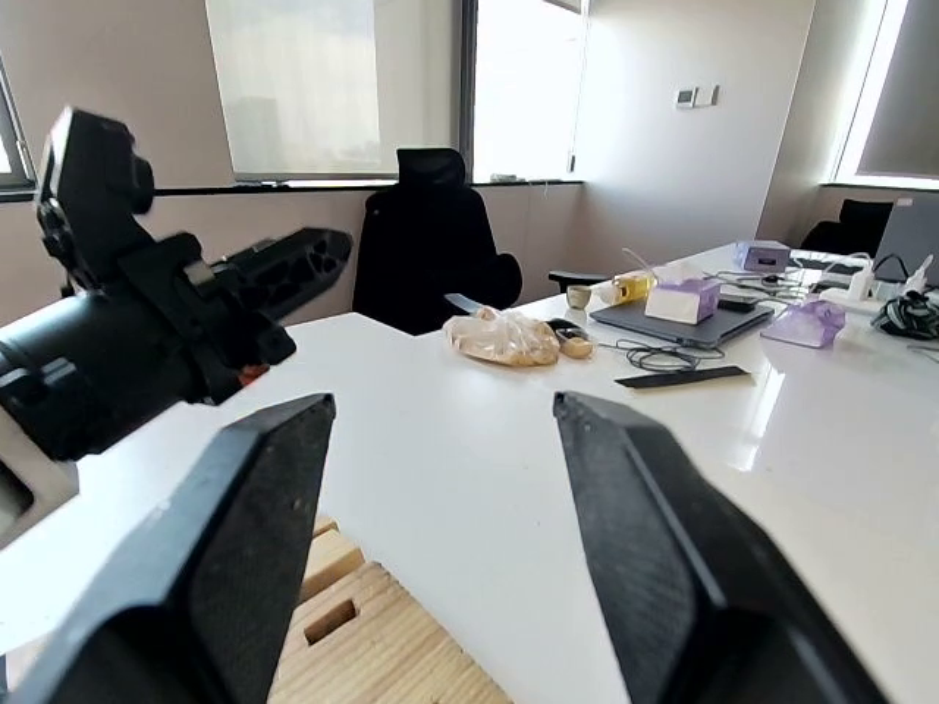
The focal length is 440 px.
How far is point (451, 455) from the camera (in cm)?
48.9
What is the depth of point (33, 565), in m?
0.354
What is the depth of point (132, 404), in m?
0.158
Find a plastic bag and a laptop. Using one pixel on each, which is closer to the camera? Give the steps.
Plastic bag: pixel (506, 338), depth: about 72.3 cm
Laptop: pixel (627, 316), depth: about 89.1 cm
Comparison: 72.3 < 89.1
Answer: plastic bag
